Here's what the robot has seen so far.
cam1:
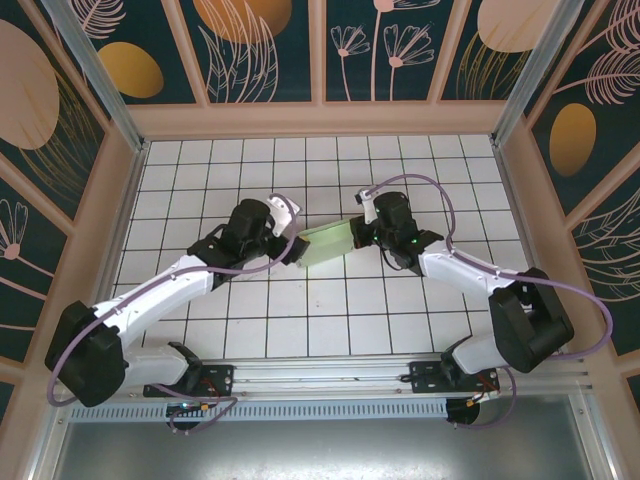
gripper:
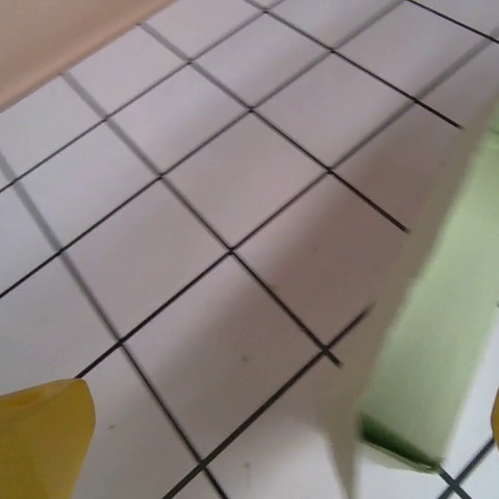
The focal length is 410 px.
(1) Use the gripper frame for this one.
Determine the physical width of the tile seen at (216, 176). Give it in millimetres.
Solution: 93
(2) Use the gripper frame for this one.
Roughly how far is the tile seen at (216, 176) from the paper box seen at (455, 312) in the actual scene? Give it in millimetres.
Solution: 232
